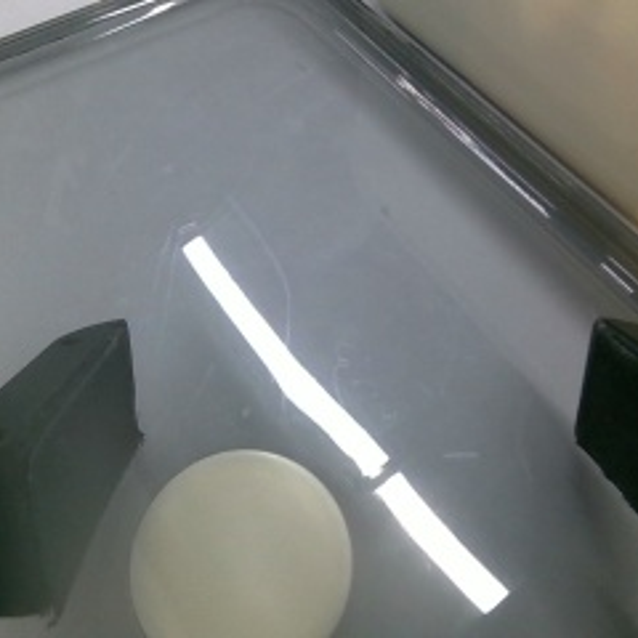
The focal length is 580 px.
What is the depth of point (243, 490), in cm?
9.8
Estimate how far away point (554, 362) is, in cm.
11.4
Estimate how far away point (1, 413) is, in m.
0.06
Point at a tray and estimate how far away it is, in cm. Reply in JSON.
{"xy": [9, 200], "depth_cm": 13.5}
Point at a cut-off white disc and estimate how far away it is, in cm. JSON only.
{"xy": [240, 546], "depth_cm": 9.4}
